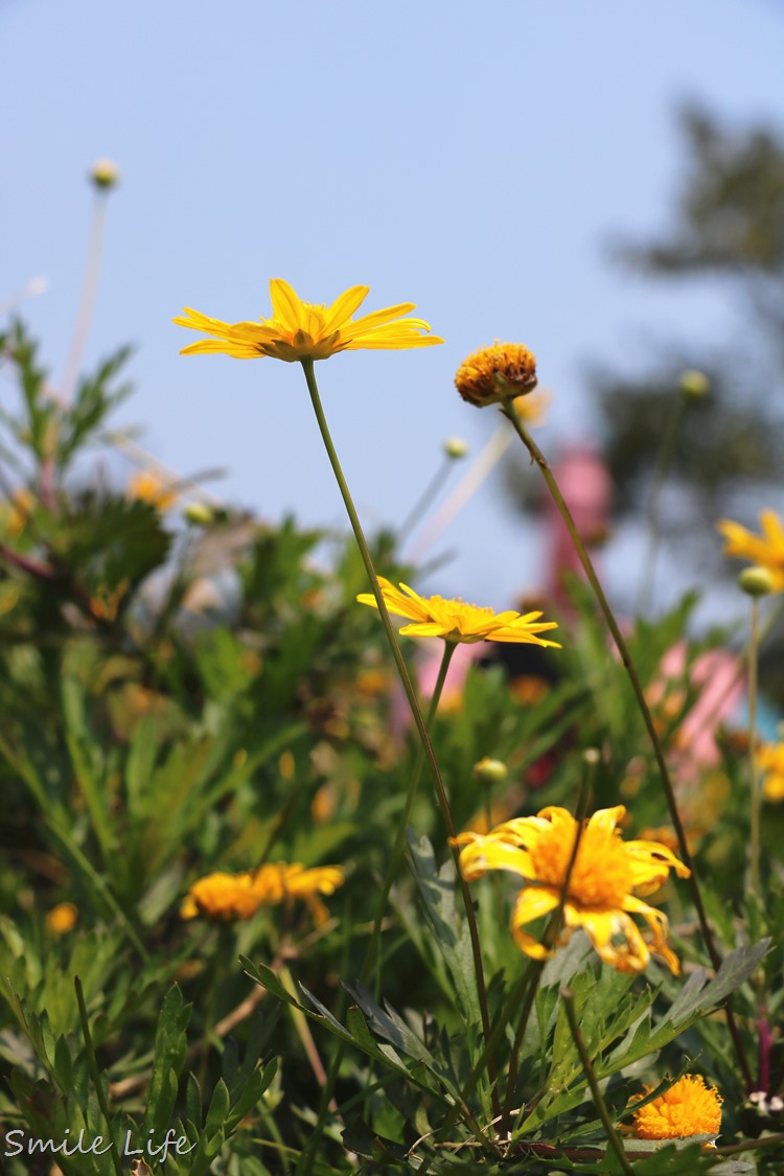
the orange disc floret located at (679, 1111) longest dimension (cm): 2
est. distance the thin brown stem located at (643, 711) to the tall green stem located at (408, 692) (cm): 6
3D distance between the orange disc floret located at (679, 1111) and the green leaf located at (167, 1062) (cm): 11
